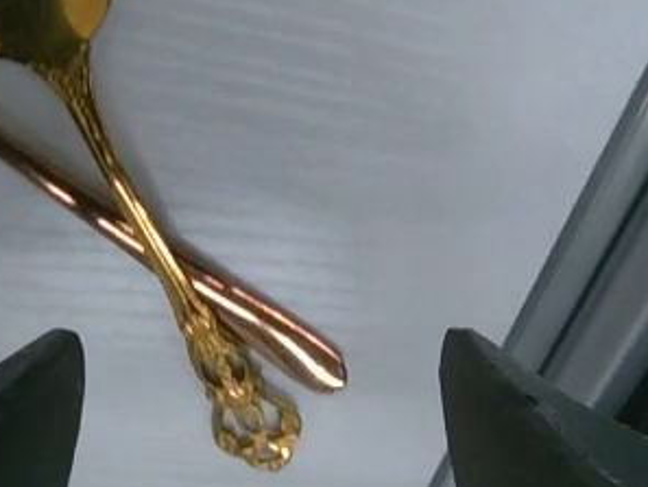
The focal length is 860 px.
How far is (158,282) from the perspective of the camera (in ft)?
0.580

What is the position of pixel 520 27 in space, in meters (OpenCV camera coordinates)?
(0.036, -0.040, 0.158)

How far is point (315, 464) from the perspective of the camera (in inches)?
8.52

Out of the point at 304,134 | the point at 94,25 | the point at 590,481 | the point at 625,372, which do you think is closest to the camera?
the point at 590,481

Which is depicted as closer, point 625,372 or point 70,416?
point 70,416

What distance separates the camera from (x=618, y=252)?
0.196 m

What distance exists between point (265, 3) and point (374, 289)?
6.9 centimetres

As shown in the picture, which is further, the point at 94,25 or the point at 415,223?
the point at 415,223

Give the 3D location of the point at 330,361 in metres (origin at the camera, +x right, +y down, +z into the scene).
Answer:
(0.001, 0.027, 0.195)

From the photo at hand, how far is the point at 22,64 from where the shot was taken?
14.5 centimetres

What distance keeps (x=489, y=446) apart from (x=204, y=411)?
95 millimetres

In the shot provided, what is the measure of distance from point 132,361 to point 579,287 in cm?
10.3

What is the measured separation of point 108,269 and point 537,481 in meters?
0.103

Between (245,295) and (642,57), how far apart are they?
9.2 centimetres

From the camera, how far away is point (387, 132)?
0.166 metres

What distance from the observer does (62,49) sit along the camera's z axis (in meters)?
0.136

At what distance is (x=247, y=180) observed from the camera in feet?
0.547

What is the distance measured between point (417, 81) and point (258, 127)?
3.1 cm

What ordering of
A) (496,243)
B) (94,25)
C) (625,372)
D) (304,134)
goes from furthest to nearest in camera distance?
(625,372), (496,243), (304,134), (94,25)

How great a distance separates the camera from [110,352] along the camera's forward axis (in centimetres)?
18.6

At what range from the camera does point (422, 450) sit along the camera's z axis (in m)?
0.220

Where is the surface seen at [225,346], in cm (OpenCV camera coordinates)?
(-2.2, 2.2, 18.7)
